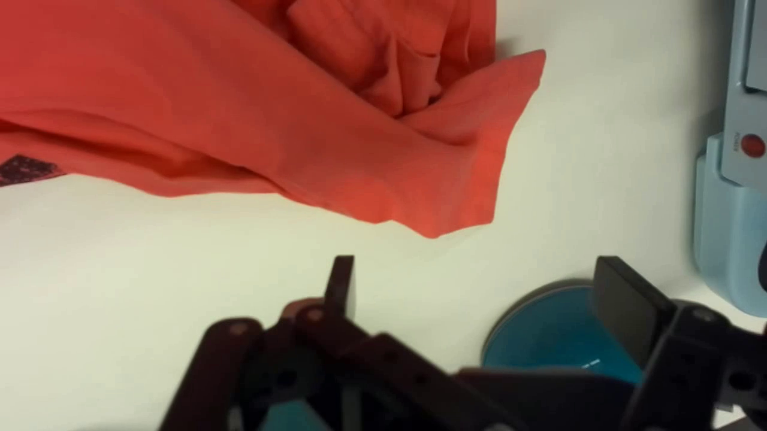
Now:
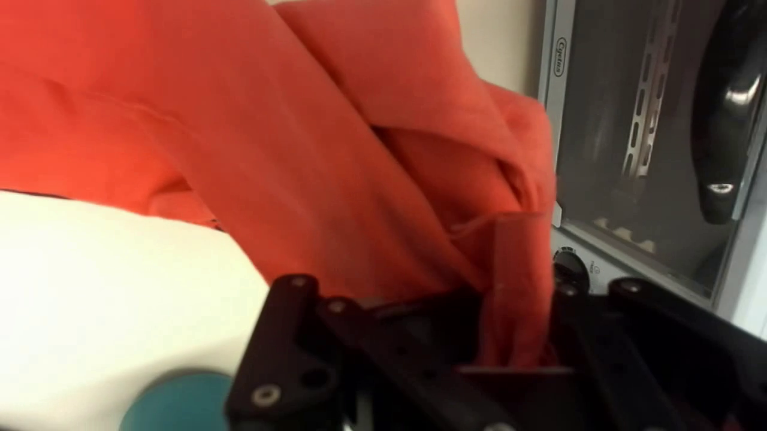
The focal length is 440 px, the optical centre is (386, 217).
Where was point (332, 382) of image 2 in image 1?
on the gripper
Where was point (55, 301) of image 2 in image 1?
[122, 306]
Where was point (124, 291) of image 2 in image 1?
[193, 284]
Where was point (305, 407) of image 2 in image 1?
on the gripper
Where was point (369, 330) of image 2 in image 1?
on the gripper
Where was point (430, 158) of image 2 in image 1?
out of view
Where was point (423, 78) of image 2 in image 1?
out of view
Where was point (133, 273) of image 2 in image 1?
[195, 262]
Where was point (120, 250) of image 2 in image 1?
[172, 238]
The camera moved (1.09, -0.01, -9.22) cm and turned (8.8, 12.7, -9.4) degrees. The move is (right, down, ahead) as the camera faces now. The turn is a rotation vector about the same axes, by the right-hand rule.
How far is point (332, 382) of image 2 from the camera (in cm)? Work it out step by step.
Same point in image 1: it moves with the camera, so can't triangulate
Depth by eye ~ 9.1 cm
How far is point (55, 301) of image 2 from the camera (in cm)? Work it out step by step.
Same point in image 1: (122, 306)
Lens distortion: small
Corrected for the turn = (122, 306) rotated by (-8.8, -12.7, 9.4) degrees = (-71, 339)
Parallax in x = -71 - 55 = -126 px
Pixels from centre = -71 - 386 = -457 px
Depth = (focal length * move right - pixels from centre * move ahead) / parallax = (440 * 1.09 - (-457) * (-9.22)) / (-126) = (479.6 - 4213.54) / (-126) = -3733.94 / (-126) = 29.6 cm
